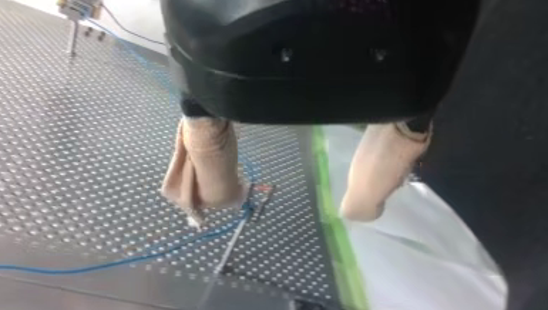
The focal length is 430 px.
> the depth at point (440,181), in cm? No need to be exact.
Maybe 111 centimeters.
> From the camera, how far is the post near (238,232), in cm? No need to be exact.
58 centimeters or so.
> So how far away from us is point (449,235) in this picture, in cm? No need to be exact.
Close to 96 centimeters.
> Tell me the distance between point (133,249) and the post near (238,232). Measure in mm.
That's roughly 147 millimeters.
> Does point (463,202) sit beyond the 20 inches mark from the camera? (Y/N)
Y
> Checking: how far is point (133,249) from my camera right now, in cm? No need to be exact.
I'd say 59 centimeters.
